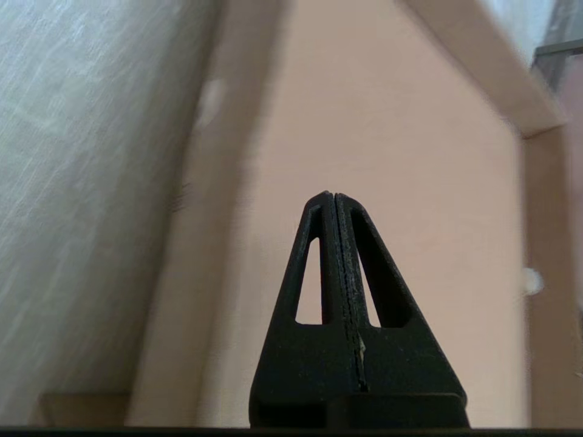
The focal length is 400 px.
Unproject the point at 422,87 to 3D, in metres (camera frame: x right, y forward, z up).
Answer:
(0.105, 0.320, 0.105)

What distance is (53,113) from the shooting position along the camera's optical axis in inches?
7.40

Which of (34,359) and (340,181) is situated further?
(340,181)

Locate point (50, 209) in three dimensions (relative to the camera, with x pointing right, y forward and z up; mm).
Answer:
(-117, 191, 4)

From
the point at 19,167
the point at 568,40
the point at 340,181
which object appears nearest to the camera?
the point at 19,167

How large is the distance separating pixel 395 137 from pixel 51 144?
0.731ft

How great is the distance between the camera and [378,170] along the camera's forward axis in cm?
28.3

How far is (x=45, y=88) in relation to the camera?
0.607ft

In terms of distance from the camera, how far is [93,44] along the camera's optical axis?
19.3 cm

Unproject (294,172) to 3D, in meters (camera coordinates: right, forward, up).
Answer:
(0.001, 0.231, 0.026)

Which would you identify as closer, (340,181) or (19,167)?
(19,167)

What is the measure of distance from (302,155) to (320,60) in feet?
0.219

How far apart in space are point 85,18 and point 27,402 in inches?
7.33

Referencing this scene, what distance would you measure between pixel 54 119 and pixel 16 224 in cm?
5.2

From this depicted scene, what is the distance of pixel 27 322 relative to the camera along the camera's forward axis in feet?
0.605

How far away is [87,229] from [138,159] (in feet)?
0.143

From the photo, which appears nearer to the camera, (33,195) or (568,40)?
(33,195)

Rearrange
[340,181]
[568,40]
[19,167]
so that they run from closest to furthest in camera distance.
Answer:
[19,167] < [340,181] < [568,40]

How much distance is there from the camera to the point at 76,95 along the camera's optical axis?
19.2cm

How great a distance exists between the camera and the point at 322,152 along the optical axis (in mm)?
253

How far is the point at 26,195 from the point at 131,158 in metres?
0.050

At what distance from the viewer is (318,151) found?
0.250 meters

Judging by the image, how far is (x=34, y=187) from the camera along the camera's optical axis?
0.612ft
